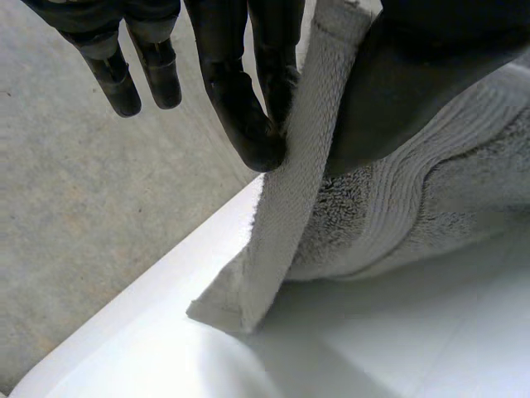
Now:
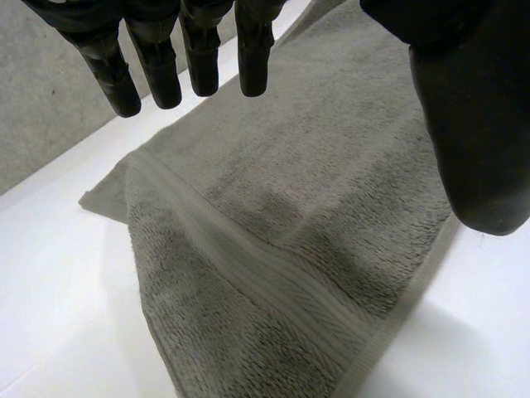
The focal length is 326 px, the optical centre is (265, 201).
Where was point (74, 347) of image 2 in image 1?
out of view
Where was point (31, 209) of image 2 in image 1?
[125, 347]
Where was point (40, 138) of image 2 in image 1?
[126, 257]
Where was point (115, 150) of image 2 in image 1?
[210, 269]
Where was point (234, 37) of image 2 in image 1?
hidden
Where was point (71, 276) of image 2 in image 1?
out of view
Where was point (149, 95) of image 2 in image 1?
[228, 202]
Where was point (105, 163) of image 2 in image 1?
[203, 287]
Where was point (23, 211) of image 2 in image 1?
[116, 348]
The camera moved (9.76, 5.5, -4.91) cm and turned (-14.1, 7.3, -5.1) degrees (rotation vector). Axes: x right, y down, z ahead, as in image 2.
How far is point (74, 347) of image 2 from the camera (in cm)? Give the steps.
In image 1: out of view, so can't triangulate
Depth ≈ 22.8 cm
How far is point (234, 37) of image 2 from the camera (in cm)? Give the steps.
In image 1: hidden, so can't triangulate
Depth ≈ 78.7 cm
